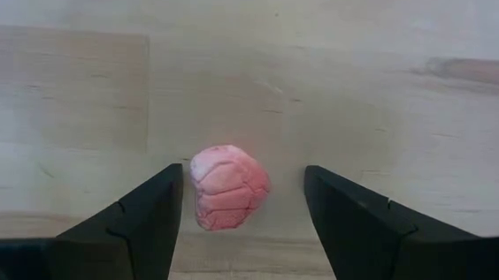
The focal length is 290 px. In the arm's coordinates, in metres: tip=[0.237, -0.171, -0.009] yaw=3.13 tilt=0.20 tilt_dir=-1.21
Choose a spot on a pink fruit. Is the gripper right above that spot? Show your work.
Pink fruit: pixel (230, 177)
Going straight down, the gripper lands at: (252, 177)
Offset right in the image ≈ -0.007 m
Offset up in the image ≈ 0.003 m
Image right, in the arm's axes = (cos(yaw), sin(yaw)) = (cos(3.13), sin(3.13)) = (-1.000, 0.012)
Image up, in the arm's axes = (-sin(yaw), cos(yaw)) = (-0.012, -1.000)
Move = offset right × image right + offset up × image up = -0.007 × (-1.000, 0.012) + 0.003 × (-0.012, -1.000) = (0.007, -0.003) m
New position = tip + move = (0.237, -0.171) + (0.007, -0.003) = (0.244, -0.174) m
Distance to move = √(0.007² + (-0.003)²) = 0.008 m
Lined up (within 0.02 m)? 0.008 < 0.02, so yes
